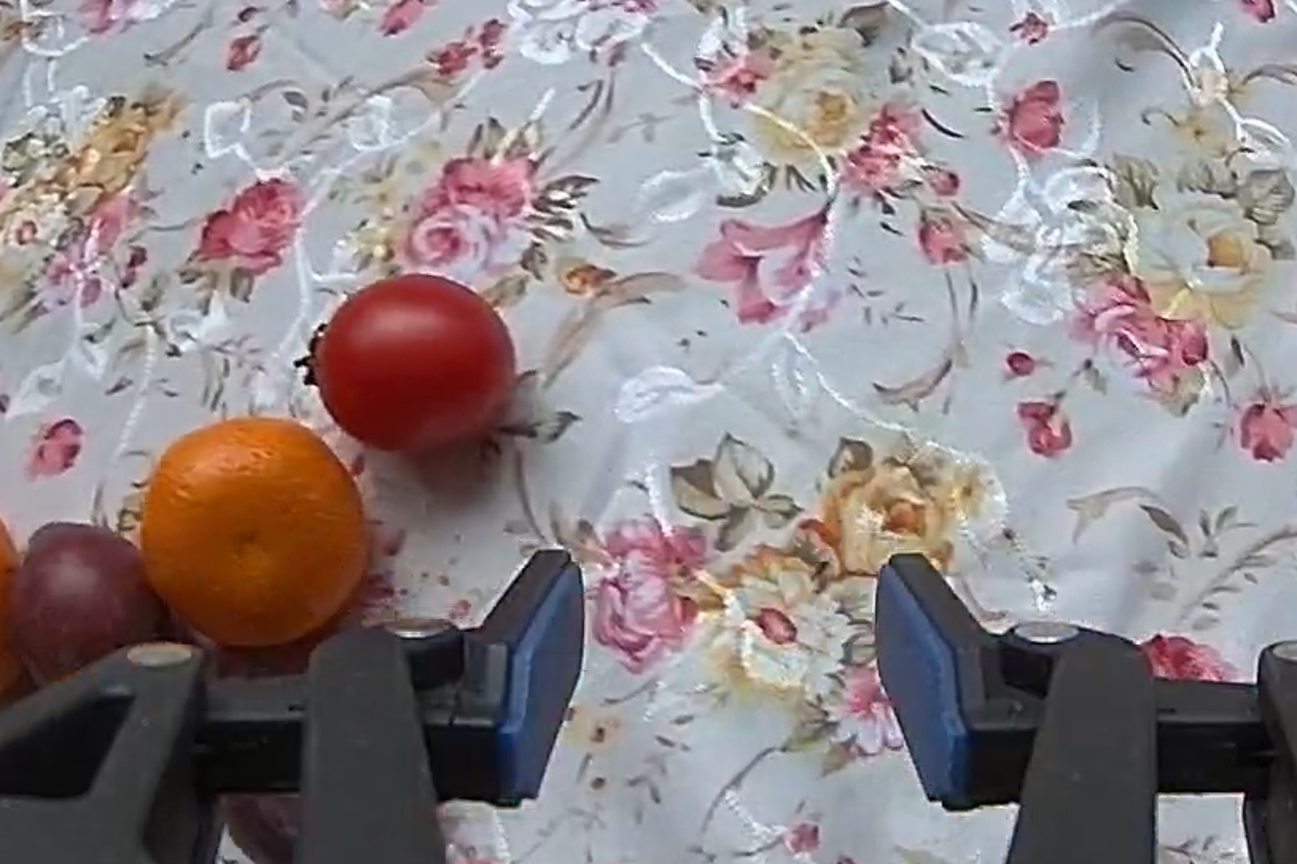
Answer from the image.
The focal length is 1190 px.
Q: Which of the image's two halves, left or right, should you print if you want the tomato at (412,368) in the print?
A: Left
Q: If the round orange citrus fruit at (253,519) were pushed sideways toward the image's nearest edge, would it go right or left?
A: Left
Q: Bucketing x into two bins where bin 0 is the left half, which does the round orange citrus fruit at (253,519) fall in, column 0 or column 1?
A: Column 0
